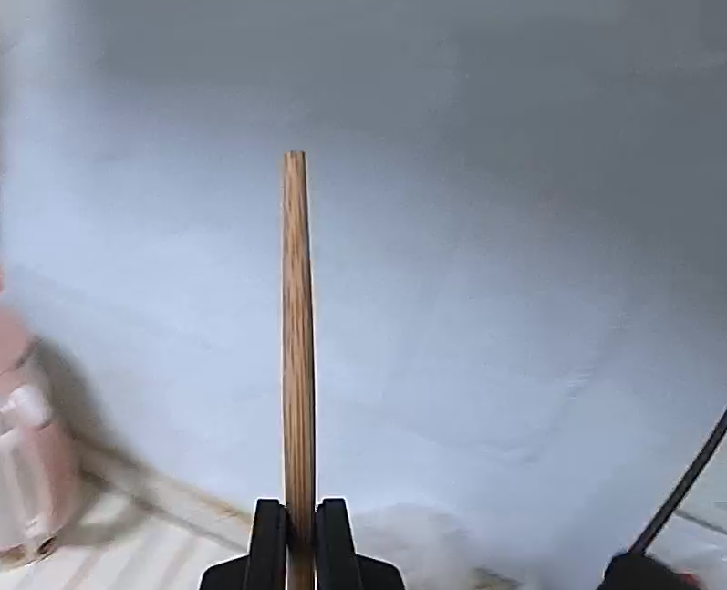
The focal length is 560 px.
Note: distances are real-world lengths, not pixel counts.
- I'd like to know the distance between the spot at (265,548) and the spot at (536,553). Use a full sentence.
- The spot at (265,548) and the spot at (536,553) are 17.6 inches apart.
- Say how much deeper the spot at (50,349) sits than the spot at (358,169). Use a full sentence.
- The distance from the camera to the spot at (50,349) exceeds that to the spot at (358,169) by 5.6 inches.
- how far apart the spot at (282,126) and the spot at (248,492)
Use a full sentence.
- The distance separating the spot at (282,126) and the spot at (248,492) is roughly 13.8 inches.
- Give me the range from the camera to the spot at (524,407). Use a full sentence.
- From the lens, the spot at (524,407) is about 15.8 inches away.
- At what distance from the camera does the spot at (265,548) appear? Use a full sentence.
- The camera depth at the spot at (265,548) is 3.8 inches.
